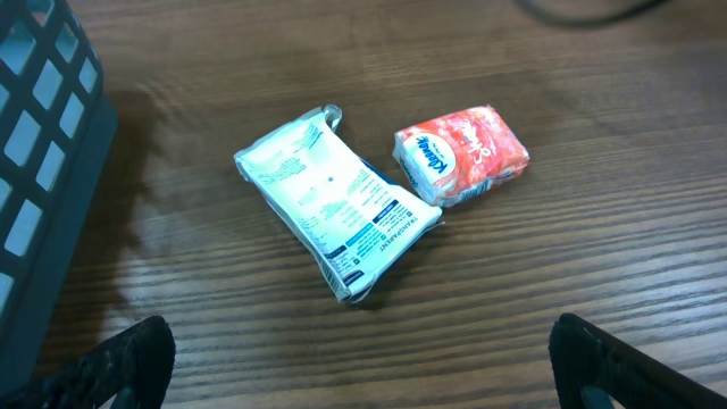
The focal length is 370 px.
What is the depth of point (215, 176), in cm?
25.7
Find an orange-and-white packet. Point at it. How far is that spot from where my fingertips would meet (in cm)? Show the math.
Where the fingertips would meet: pixel (361, 336), depth ≈ 9.5 cm
Orange-and-white packet: pixel (460, 153), depth ≈ 22.8 cm
Ahead = object depth - fingertip depth = 22.8 - 9.5 = 13.3 cm
Right of the fingertips ≈ 6.0 cm
Down from the fingertips ≈ -6.6 cm
Total distance = √(ahead² + right² + down²) = √(13.3² + 6.0² + (-6.6)²) = 16.0 cm
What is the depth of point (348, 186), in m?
0.22
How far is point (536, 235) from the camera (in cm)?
23.6
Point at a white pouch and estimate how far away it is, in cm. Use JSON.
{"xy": [357, 219], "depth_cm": 21.2}
